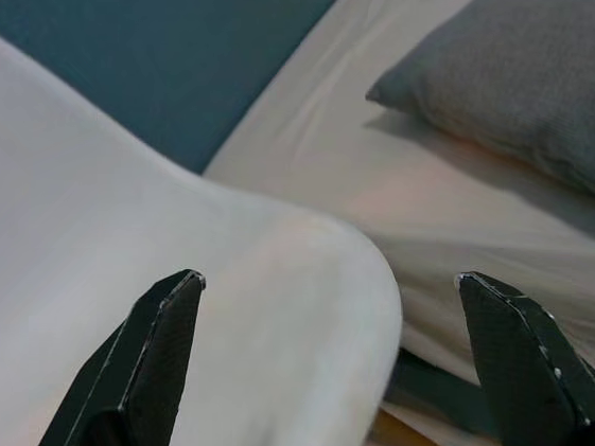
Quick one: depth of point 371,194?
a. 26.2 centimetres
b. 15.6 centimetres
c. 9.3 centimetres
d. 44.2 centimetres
d
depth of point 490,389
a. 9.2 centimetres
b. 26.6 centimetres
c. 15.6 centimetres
a
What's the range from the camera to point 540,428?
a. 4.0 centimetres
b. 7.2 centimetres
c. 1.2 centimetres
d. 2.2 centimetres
b
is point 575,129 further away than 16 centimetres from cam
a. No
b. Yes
b
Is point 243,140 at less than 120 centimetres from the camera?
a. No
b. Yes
b
